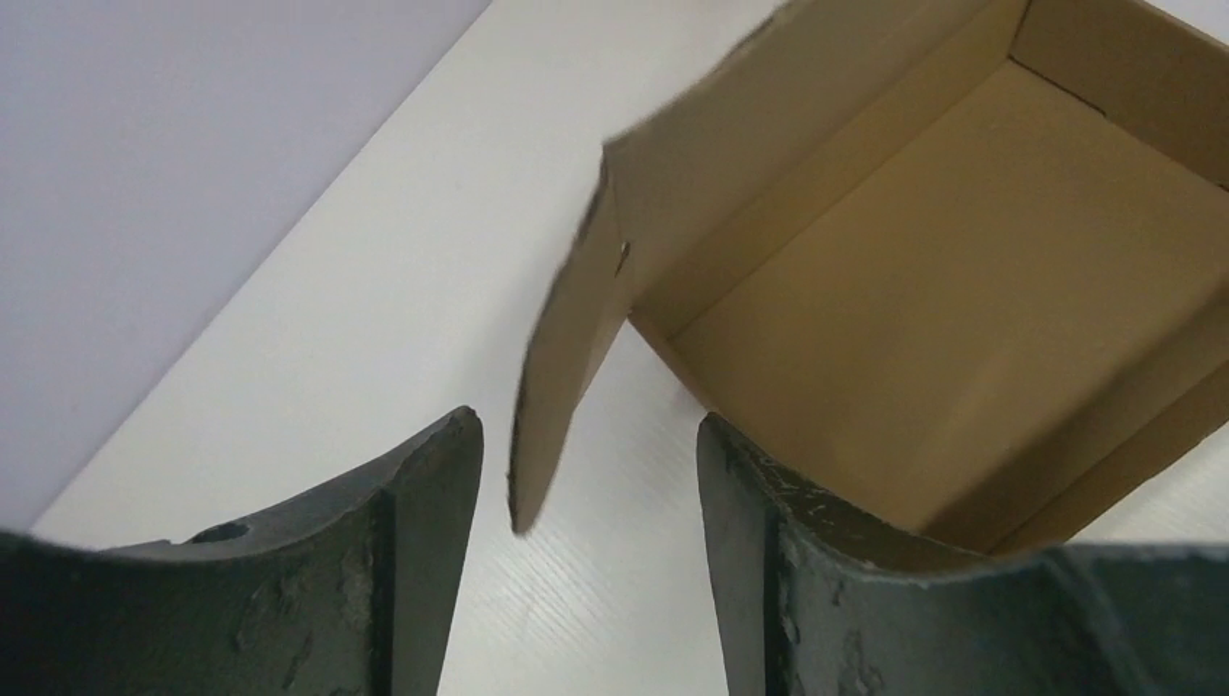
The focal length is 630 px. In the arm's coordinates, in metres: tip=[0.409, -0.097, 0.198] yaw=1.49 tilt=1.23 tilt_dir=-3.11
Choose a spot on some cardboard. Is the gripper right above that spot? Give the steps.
Cardboard: at (902, 238)
Where the gripper would land: (710, 500)
Offset right in the image: about 0.106 m
Offset up in the image: about 0.132 m
Image right, in the arm's axes = (cos(yaw), sin(yaw)) = (cos(1.49), sin(1.49)) = (0.081, 0.997)
Image up, in the arm's axes = (-sin(yaw), cos(yaw)) = (-0.997, 0.081)
Move = offset right * image right + offset up * image up = 0.106 * (0.081, 0.997) + 0.132 * (-0.997, 0.081) = (-0.123, 0.116) m
Goal = tip + move = (0.409, -0.097) + (-0.123, 0.116) = (0.286, 0.019) m
Distance to move = sqrt((-0.123)^2 + 0.116^2) = 0.169 m
Lined up (within 0.02 m)? 0.169 >= 0.02, so no
